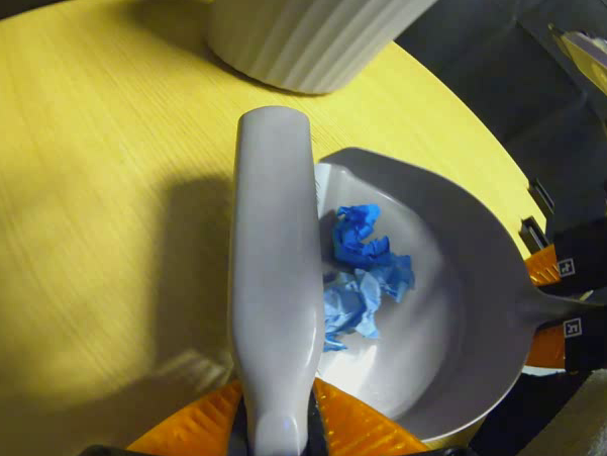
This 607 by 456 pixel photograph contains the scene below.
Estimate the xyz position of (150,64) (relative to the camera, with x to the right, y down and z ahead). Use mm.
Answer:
(-133, -169, 231)

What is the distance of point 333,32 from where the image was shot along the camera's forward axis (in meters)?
0.208

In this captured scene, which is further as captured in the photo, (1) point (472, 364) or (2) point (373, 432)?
(1) point (472, 364)

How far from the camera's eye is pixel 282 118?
4.96 inches

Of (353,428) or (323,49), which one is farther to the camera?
(323,49)

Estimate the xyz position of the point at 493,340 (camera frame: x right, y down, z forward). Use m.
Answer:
(0.147, 0.095, 0.202)

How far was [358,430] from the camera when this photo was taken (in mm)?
83

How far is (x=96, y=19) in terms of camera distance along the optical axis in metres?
0.222

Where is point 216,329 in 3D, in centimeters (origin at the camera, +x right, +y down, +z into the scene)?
(-4.8, 6.5, 16.9)

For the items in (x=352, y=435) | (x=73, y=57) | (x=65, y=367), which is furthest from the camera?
(x=73, y=57)

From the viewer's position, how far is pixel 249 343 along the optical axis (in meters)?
0.091

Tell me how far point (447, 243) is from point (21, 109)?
14.16 inches

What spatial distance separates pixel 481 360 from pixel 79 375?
0.870 ft

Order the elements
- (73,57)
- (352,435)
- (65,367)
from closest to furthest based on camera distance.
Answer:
(352,435), (65,367), (73,57)

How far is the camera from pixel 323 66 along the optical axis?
24.7 cm

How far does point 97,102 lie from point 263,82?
15.0cm

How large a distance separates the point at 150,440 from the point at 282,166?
0.117 meters

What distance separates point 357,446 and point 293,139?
125mm

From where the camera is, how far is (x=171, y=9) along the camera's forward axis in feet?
0.900

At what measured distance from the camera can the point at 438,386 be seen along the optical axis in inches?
7.63

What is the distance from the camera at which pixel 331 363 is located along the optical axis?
0.579 ft

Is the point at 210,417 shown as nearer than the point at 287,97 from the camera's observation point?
Yes

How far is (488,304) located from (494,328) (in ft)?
0.071
